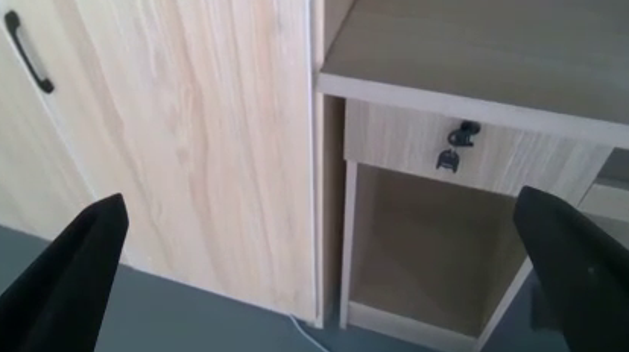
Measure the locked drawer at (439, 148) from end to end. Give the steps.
Real size ~ 28.2 cm
Endpoints: (345, 130), (591, 177)
Size in pixels = sqrt((591 - 345)**2 + (177 - 130)**2) = 250 px
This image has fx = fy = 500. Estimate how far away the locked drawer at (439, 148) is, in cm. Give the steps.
Depth = focal length * real size / size in pixels = 500 * 28.2 / 250 = 56.4 cm
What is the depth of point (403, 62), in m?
0.557
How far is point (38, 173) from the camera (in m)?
0.959
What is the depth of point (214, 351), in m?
1.120
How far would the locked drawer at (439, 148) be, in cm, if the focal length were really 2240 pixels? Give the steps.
Depth = focal length * real size / size in pixels = 2240 * 28.2 / 250 = 252.7 cm
